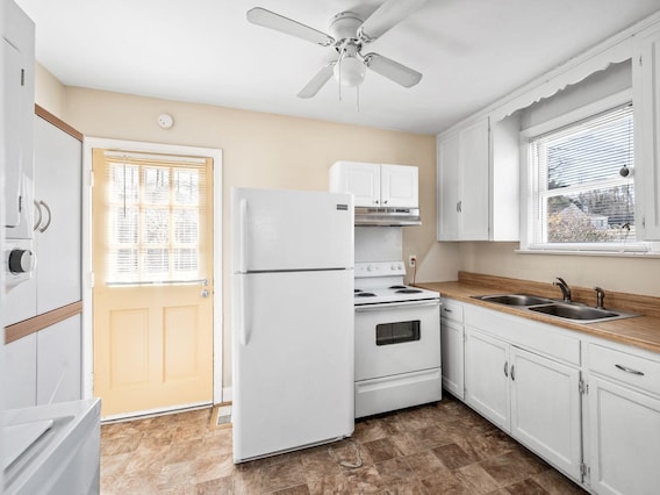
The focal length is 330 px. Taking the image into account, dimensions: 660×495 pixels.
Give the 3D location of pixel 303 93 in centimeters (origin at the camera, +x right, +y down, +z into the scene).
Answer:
(-15, -94, 204)

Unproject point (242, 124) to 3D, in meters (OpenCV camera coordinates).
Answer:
(-0.75, -1.06, 2.91)

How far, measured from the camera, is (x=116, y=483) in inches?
74.6

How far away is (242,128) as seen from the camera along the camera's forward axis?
9.56ft

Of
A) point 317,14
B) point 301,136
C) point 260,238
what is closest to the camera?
point 317,14

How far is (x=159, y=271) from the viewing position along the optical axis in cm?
270

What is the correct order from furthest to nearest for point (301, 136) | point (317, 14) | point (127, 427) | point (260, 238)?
point (301, 136), point (127, 427), point (260, 238), point (317, 14)

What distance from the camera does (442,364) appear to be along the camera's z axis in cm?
284

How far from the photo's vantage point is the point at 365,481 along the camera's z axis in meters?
1.84

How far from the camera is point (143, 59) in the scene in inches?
85.2

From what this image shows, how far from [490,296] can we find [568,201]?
942 millimetres

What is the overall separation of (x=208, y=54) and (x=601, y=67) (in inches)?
93.0

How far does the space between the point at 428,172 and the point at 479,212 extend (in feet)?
2.71

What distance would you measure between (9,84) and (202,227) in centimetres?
196

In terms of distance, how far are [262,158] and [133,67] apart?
1.07 m

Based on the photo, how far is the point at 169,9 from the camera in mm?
1700

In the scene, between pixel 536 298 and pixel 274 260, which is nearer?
pixel 274 260

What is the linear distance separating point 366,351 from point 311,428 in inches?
25.5

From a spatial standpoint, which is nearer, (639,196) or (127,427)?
(639,196)

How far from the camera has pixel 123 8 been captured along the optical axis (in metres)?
1.70

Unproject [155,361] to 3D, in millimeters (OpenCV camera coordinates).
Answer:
(-1373, 903, 2686)

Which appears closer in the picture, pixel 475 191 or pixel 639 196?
pixel 639 196

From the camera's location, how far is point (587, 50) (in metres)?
1.94
